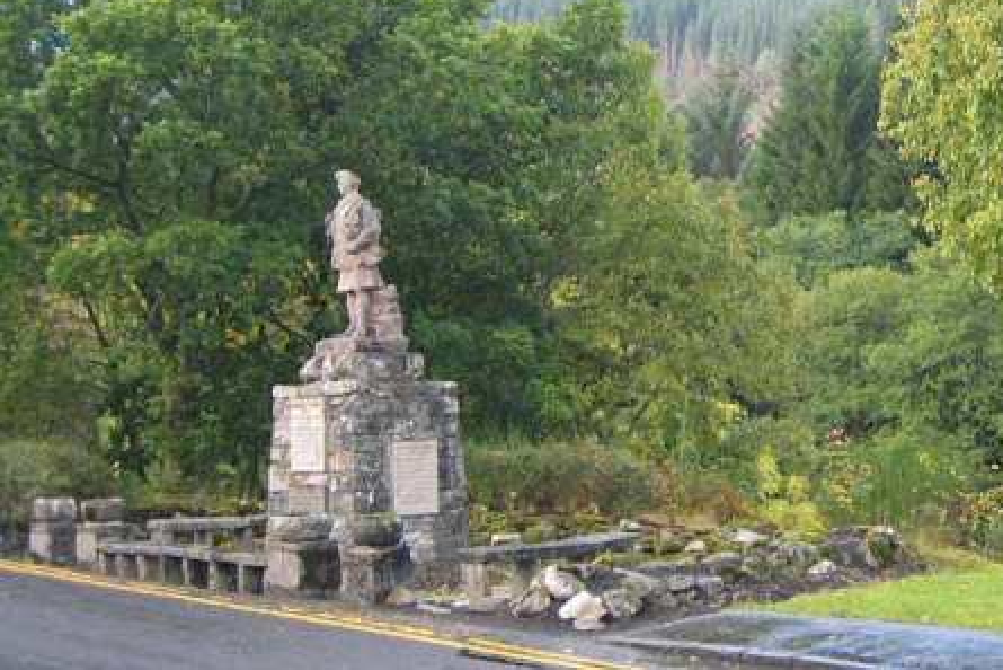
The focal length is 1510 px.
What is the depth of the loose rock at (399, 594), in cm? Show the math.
Edges: (385, 599), (419, 598)
True size ≈ 35.9 cm
Size in pixels = √((419 - 385)² + (599 - 598)²) = 34 px
Depth = focal length · true size / size in pixels = 1510 · 35.9 / 34 = 1594.4 cm
